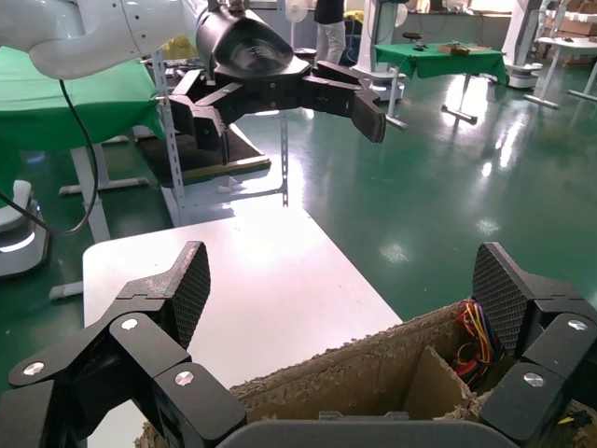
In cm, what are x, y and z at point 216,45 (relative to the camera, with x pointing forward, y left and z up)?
(34.6, 6.8, 15.0)

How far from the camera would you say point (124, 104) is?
1358 millimetres

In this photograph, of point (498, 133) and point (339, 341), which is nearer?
point (339, 341)

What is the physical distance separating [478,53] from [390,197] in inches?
79.36

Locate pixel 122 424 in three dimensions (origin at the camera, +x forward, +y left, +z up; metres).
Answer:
(0.593, 0.254, -0.290)

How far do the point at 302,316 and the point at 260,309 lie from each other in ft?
0.295

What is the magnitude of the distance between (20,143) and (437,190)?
243.3 centimetres

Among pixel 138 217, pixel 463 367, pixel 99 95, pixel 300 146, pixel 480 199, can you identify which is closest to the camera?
pixel 463 367

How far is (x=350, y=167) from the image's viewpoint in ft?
10.284

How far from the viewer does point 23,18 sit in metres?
0.492

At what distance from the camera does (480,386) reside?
0.453m

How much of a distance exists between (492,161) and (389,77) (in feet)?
5.013

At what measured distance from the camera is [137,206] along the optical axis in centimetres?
245.0

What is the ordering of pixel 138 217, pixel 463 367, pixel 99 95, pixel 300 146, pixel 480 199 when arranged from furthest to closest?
pixel 300 146
pixel 480 199
pixel 138 217
pixel 99 95
pixel 463 367

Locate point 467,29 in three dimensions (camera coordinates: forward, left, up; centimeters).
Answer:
(729.1, -309.1, 354.6)

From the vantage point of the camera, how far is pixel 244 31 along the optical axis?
35.3 centimetres

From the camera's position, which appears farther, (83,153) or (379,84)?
(379,84)

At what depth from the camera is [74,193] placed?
2555 millimetres

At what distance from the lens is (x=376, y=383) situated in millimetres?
455

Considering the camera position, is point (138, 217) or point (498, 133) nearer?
point (138, 217)

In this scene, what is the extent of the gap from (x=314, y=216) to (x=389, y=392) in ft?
6.733

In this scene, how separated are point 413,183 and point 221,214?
62.67 inches

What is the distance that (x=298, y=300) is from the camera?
0.884 meters
